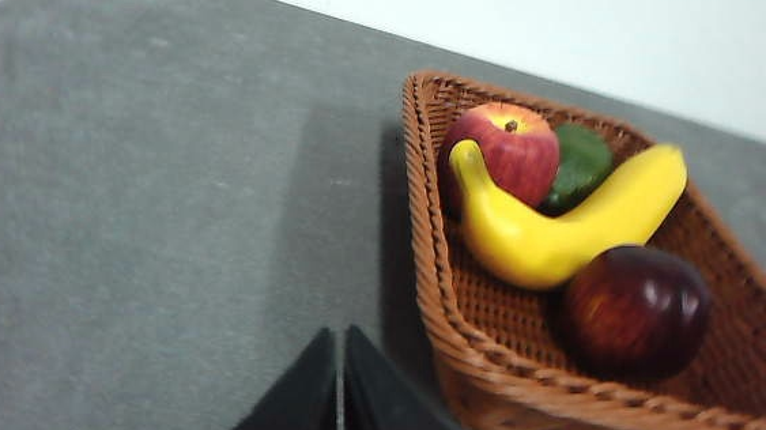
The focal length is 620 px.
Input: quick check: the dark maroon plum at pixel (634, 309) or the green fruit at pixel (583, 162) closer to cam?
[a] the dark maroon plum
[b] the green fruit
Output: a
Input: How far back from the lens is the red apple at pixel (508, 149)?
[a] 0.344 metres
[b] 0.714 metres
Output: a
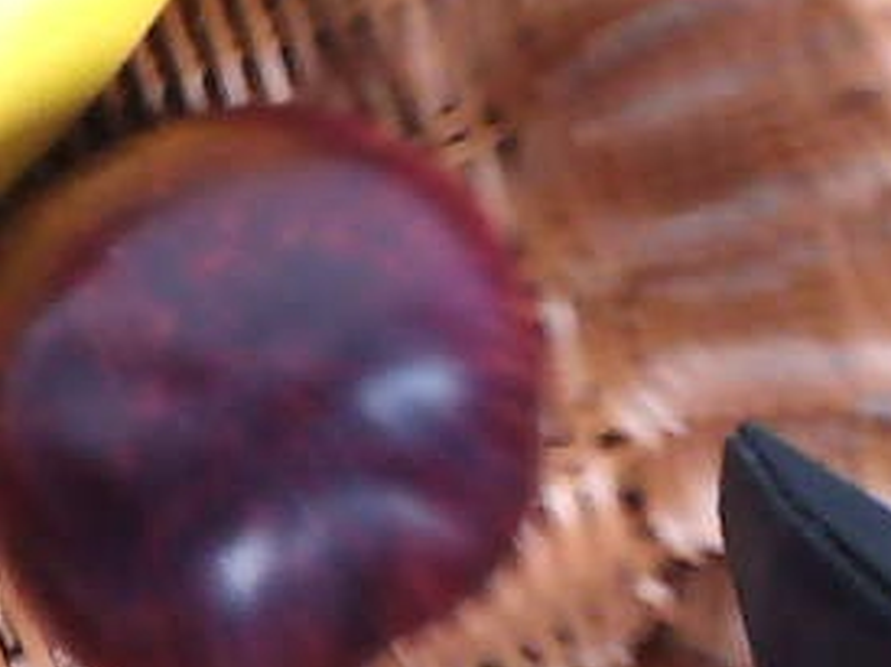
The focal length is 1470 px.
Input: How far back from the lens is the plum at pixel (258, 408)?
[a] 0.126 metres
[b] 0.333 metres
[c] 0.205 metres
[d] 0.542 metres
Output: a
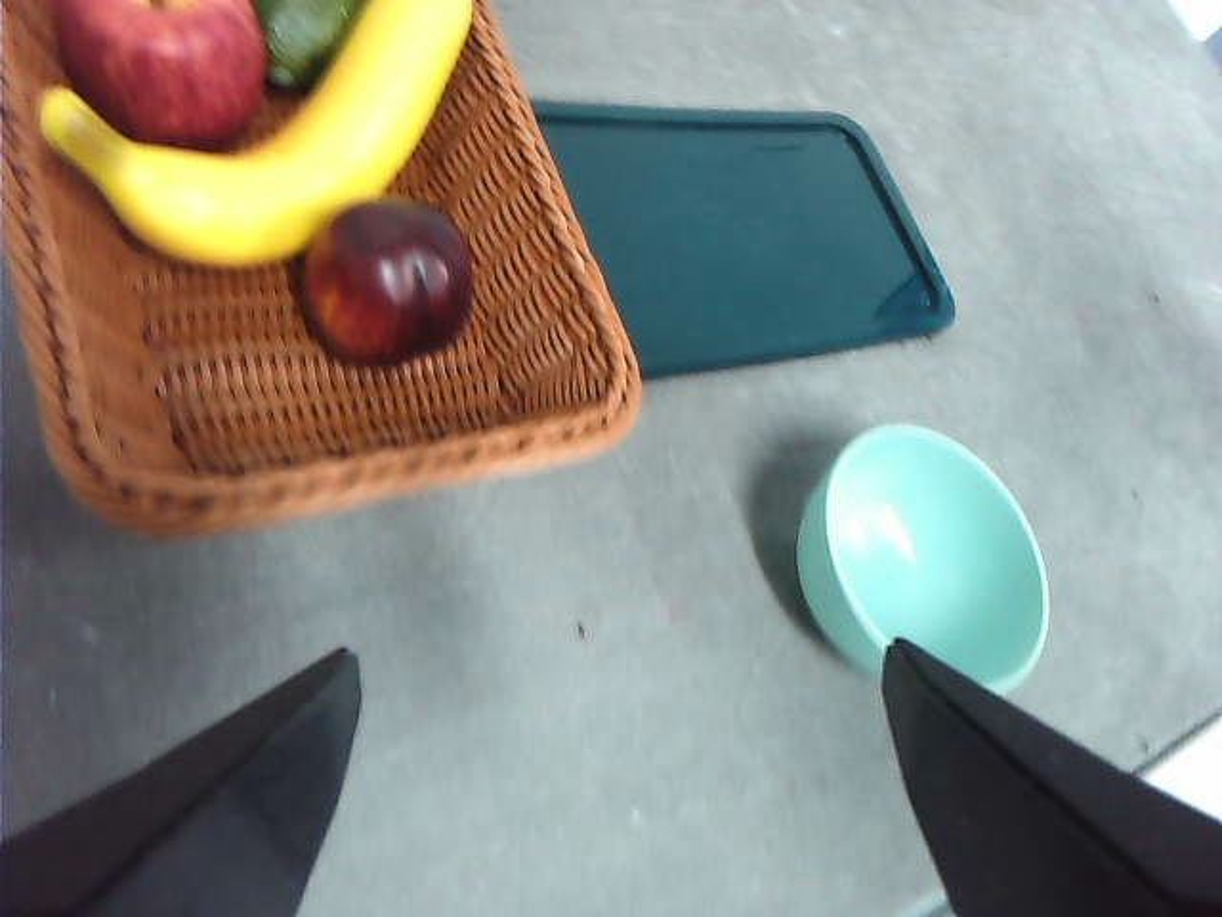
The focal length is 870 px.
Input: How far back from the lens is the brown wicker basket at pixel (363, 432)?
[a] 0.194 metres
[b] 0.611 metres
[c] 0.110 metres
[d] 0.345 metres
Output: d
